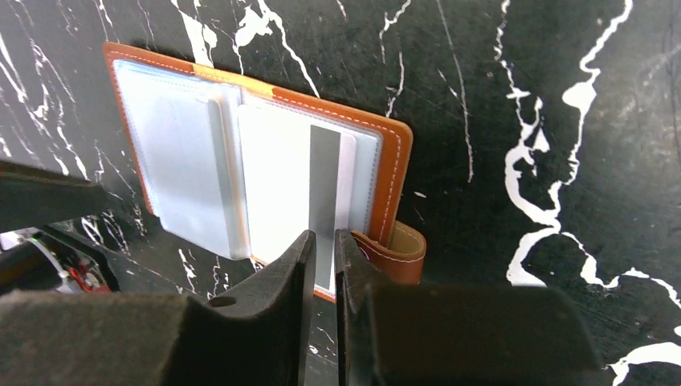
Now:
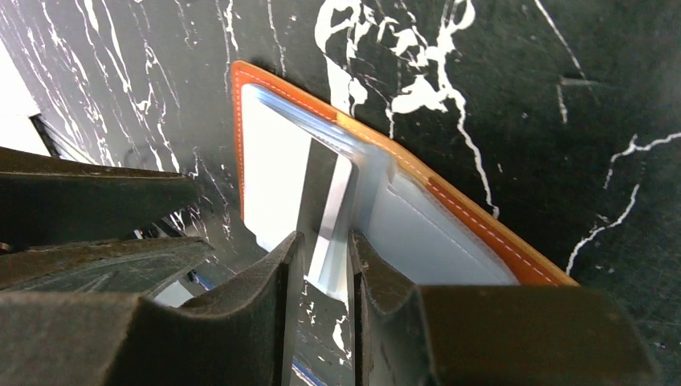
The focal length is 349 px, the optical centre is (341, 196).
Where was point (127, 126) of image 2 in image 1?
[29, 141]
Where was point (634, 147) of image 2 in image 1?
[388, 22]
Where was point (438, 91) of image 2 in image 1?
[262, 17]
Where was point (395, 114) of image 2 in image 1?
[240, 48]
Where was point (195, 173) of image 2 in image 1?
[100, 170]
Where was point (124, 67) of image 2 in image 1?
[17, 75]
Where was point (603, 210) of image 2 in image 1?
[389, 82]
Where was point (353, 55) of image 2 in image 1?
[199, 4]
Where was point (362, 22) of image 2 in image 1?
out of view
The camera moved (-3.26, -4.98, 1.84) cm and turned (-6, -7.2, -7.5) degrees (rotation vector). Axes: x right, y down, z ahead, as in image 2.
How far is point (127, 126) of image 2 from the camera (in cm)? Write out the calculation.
In image 1: (29, 141)
Lens distortion: small
Without the rotation = (29, 141) rotated by (6, 7.2, 7.5) degrees = (104, 75)
Shift in y = 75 - 126 = -51 px
Pixels from centre = 75 - 196 = -121 px
Depth = (focal length * move down - pixels from centre * move ahead) / shift = (349 * (-4.98) - (-121) * 1.84) / (-51) = (-1738.02 - (-222.64)) / (-51) = -1515.38 / (-51) = 29.7 cm
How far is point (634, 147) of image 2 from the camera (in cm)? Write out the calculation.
In image 1: (388, 22)
Lens distortion: small
Without the rotation = (388, 22) rotated by (6, 7.2, 7.5) degrees = (465, -21)
Shift in x = 465 - 634 = -169 px
Pixels from centre = 465 - 341 = 124 px
Depth = (focal length * move right - pixels from centre * move ahead) / shift = (349 * (-3.26) - 124 * 1.84) / (-169) = (-1137.74 - 228.16) / (-169) = -1365.9 / (-169) = 8.1 cm
